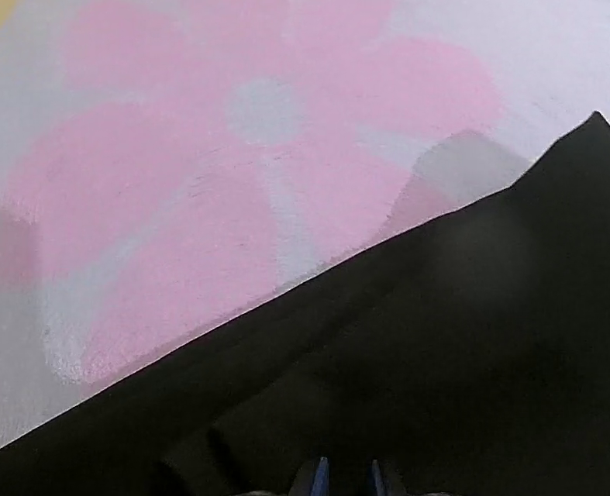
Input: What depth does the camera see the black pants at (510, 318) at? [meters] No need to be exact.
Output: 0.16
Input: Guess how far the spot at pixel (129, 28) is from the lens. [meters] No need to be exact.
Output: 0.28
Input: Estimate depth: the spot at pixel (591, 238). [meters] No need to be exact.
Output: 0.17
